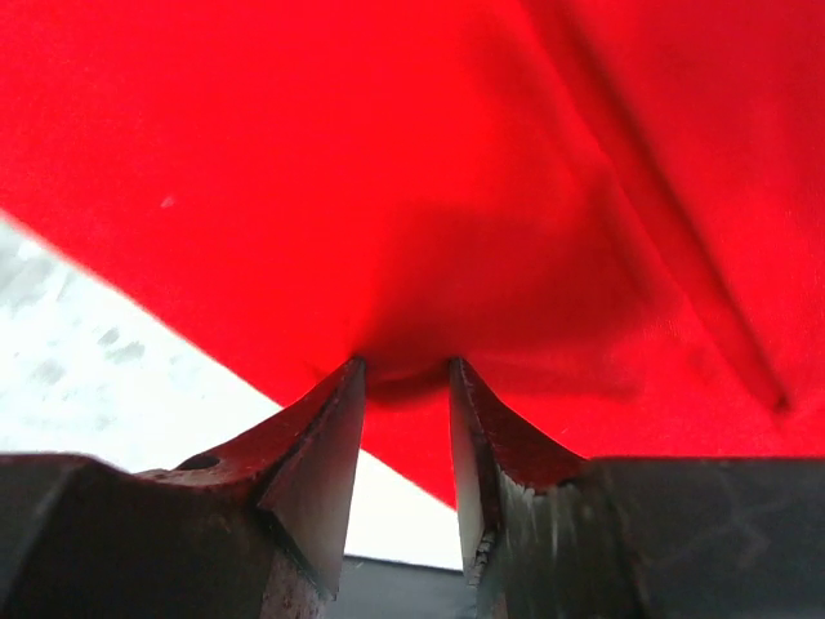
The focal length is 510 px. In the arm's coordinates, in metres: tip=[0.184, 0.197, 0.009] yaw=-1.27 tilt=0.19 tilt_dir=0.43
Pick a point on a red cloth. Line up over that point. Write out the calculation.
Red cloth: pixel (562, 194)
Going straight down, the gripper lands at: (405, 358)
Gap right in the picture ≈ 0.038 m
Gap up in the picture ≈ 0.053 m
Picture right, in the arm's axes = (cos(yaw), sin(yaw)) = (cos(-1.27), sin(-1.27)) = (0.296, -0.955)
Picture up, in the arm's axes = (-sin(yaw), cos(yaw)) = (0.955, 0.296)
Move = gap right × picture right + gap up × picture up = 0.038 × (0.296, -0.955) + 0.053 × (0.955, 0.296) = (0.062, -0.021) m
New position = tip + move = (0.184, 0.197) + (0.062, -0.021) = (0.246, 0.176) m
Length of the move = √(0.062² + (-0.021)²) = 0.065 m
Lined up to begin with (within 0.02 m)? 0.065 ≥ 0.02, so no
